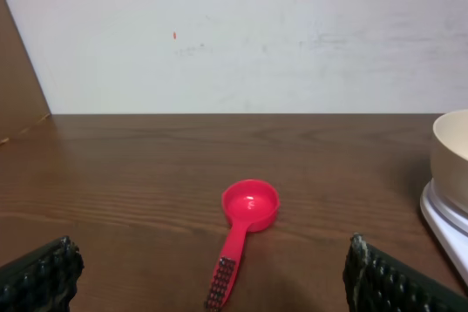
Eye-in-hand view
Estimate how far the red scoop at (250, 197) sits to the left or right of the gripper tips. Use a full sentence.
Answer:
Laterally, the red scoop at (250, 197) lies away from the gripper tips by 4.4 centimeters to the right.
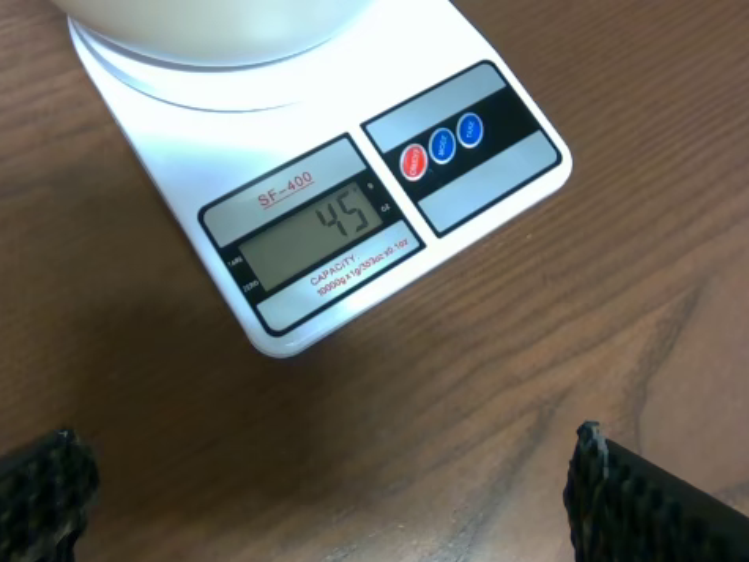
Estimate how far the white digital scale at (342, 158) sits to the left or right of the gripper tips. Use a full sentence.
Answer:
Laterally, the white digital scale at (342, 158) lies away from the gripper tips by 0.4 centimeters to the right.
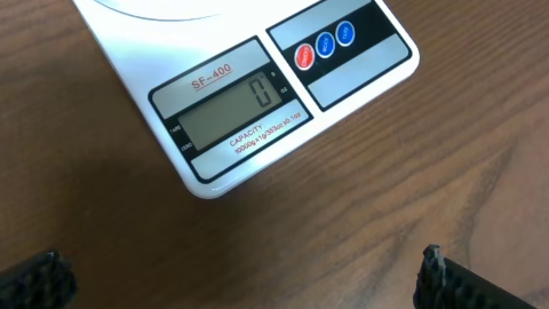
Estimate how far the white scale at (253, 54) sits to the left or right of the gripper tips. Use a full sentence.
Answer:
Laterally, the white scale at (253, 54) lies away from the gripper tips by 0.3 centimeters to the right.
